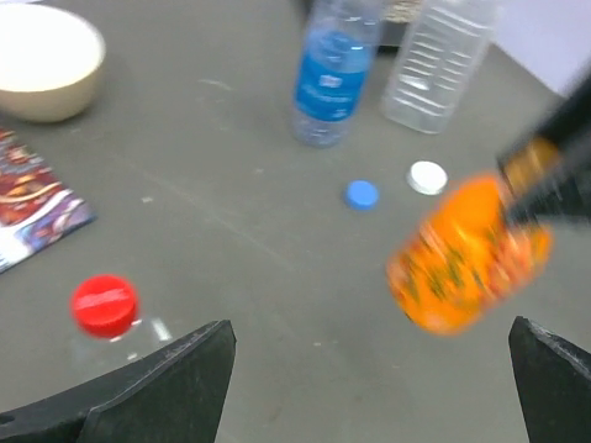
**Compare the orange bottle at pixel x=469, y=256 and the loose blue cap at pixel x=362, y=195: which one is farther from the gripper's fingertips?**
the loose blue cap

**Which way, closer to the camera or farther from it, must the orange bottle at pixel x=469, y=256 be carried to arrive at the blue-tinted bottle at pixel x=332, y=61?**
farther

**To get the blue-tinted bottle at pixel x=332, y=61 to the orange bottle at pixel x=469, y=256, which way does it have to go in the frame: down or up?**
down

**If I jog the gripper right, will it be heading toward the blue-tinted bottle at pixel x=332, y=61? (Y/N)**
N

